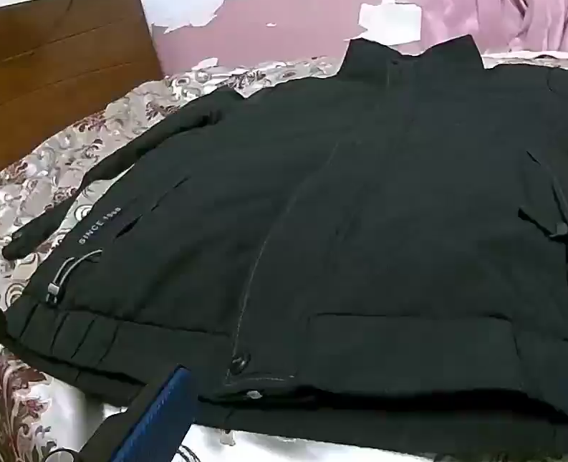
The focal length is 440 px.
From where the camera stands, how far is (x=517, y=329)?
0.152 metres

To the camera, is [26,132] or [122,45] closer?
[26,132]

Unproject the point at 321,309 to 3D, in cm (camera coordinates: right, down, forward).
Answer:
(1.6, 3.4, 18.7)

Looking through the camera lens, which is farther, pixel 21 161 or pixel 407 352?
pixel 21 161

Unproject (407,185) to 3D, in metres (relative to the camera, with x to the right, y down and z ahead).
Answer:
(0.072, -0.027, 0.252)

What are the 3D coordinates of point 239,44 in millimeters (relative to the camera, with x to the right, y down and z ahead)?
(-188, -686, 1531)

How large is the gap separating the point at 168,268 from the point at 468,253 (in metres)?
0.165

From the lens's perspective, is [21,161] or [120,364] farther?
[21,161]

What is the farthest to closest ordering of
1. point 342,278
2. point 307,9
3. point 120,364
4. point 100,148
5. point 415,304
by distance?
point 307,9
point 100,148
point 120,364
point 342,278
point 415,304

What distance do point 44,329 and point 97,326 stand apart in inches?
1.98

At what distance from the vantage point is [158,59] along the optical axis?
1.619m

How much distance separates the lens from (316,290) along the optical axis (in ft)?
0.649

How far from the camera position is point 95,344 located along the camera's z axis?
236 millimetres

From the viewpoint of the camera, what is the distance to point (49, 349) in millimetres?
245

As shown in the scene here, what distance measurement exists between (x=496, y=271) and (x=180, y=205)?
217 millimetres

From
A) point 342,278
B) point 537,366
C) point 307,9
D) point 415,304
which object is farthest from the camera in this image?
point 307,9

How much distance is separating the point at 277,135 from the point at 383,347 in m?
0.317

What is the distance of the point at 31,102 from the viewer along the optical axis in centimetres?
109.3

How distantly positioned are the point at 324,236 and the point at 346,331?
69mm

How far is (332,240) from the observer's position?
22.5 centimetres

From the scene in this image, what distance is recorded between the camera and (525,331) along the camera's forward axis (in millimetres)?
150

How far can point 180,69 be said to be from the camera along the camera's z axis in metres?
1.660

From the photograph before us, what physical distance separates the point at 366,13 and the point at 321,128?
1.105 m
